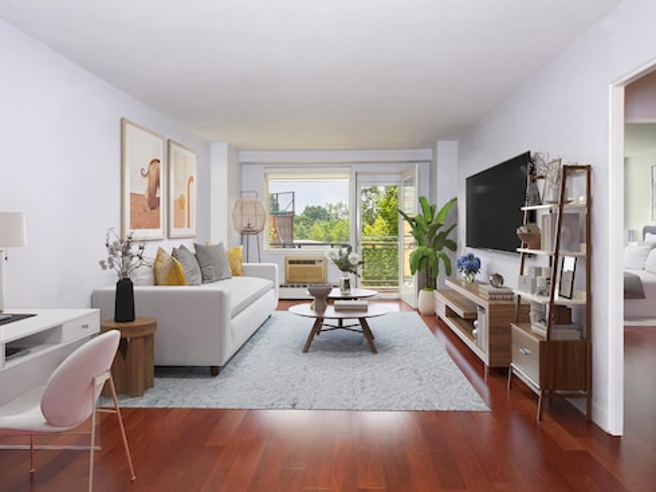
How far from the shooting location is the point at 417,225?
26.1 ft

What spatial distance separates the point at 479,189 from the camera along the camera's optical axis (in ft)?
20.7

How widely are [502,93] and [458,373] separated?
2.60 m

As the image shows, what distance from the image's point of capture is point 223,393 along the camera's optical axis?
3.86 metres

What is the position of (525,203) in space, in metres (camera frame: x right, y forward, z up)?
(1.61, 4.62, 0.35)

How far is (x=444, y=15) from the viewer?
3305 mm

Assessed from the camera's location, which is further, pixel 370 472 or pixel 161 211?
pixel 161 211

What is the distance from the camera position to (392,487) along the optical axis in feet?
8.18

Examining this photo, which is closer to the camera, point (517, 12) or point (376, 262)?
point (517, 12)

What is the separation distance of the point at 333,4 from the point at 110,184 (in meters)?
2.61

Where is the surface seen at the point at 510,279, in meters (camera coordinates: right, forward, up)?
(1.75, 5.42, -0.32)

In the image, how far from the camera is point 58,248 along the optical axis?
3.85 m

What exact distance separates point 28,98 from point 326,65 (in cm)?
210

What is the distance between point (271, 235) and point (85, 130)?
5.24m

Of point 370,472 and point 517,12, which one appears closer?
point 370,472

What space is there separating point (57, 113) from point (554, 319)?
3.74m

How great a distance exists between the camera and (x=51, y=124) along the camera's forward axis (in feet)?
12.4

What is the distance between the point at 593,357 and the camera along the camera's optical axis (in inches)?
139

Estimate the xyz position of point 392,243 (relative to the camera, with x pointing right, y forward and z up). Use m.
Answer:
(1.07, 9.27, 0.04)

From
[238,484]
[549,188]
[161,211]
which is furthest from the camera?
[161,211]

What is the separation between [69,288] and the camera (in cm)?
398

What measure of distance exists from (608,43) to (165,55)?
2.89 metres

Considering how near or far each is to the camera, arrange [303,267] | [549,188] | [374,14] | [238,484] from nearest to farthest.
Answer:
[238,484] < [374,14] < [549,188] < [303,267]
